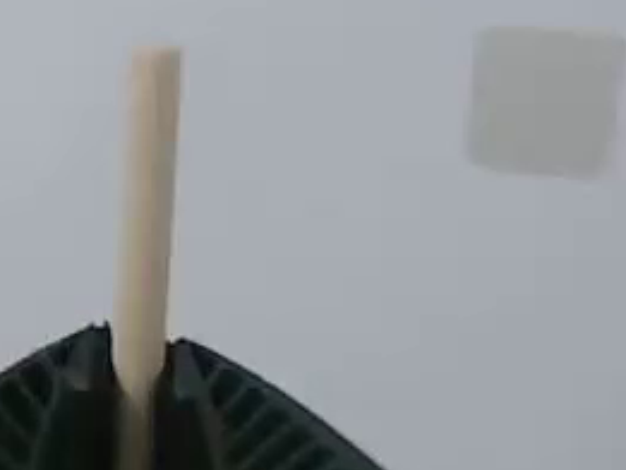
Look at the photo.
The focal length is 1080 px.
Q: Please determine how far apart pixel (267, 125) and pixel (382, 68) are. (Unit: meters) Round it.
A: 0.06
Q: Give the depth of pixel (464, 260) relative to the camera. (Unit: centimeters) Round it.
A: 56
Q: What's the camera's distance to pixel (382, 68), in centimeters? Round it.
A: 53
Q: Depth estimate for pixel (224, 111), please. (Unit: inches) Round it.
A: 21
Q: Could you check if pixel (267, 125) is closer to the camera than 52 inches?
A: Yes.
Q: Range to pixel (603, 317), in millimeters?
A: 567
